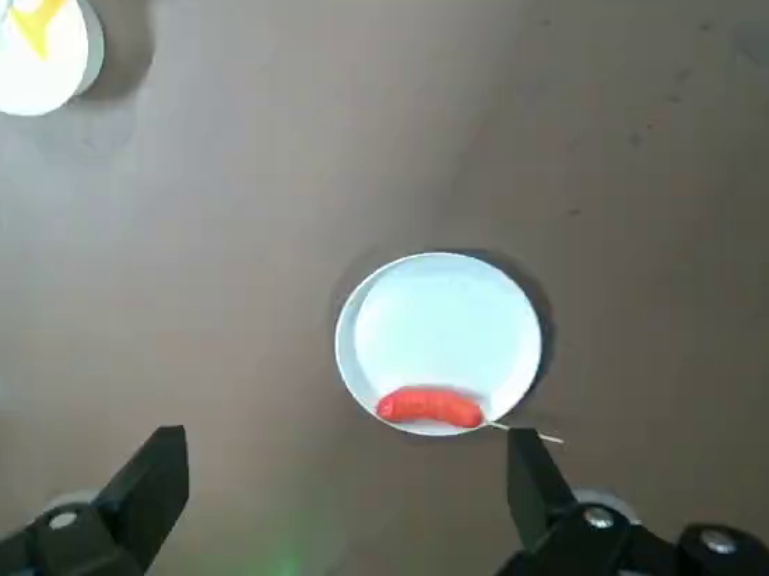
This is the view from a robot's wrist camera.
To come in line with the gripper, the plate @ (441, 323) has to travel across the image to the left.
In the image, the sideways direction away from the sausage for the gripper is left.
